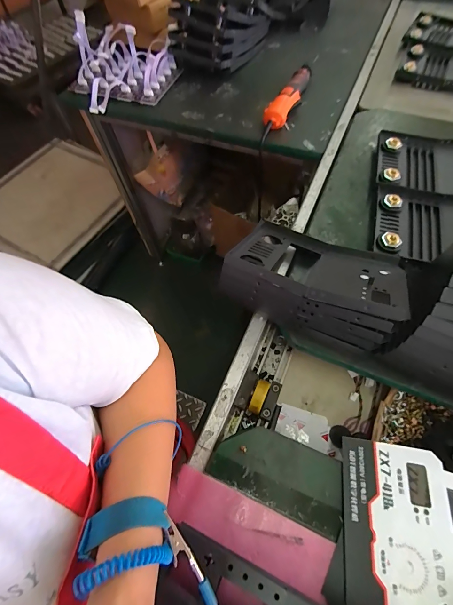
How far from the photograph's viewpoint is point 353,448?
350 mm

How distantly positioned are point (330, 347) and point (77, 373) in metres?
0.31

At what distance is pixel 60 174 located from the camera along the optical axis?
1.41 meters

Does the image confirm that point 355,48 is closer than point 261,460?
No

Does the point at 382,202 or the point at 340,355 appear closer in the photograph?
the point at 340,355

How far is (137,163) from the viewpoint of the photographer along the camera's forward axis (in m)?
1.13

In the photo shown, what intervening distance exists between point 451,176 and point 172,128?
1.968 feet

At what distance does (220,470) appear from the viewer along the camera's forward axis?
1.149ft

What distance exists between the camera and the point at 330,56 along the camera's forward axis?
2.483 feet

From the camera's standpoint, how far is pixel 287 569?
0.30 metres

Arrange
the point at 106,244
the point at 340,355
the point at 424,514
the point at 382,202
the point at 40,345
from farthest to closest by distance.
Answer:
the point at 106,244 → the point at 382,202 → the point at 340,355 → the point at 424,514 → the point at 40,345

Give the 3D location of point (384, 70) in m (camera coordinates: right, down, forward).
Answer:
(0.387, -0.567, 0.732)

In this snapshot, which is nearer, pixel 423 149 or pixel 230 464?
pixel 230 464

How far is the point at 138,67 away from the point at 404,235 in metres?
0.77

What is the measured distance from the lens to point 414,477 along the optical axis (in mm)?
329

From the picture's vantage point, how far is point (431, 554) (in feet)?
0.97

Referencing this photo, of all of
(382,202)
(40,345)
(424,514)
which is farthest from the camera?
(382,202)

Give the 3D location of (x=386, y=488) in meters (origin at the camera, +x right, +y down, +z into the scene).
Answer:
(0.174, 0.201, 0.325)

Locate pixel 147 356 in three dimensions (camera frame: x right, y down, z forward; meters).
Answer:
(-0.078, 0.053, 0.293)

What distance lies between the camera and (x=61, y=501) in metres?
0.20

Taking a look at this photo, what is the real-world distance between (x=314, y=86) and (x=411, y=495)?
80.2cm

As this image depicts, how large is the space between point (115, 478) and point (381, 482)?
279 mm

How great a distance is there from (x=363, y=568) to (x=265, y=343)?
27.8 cm
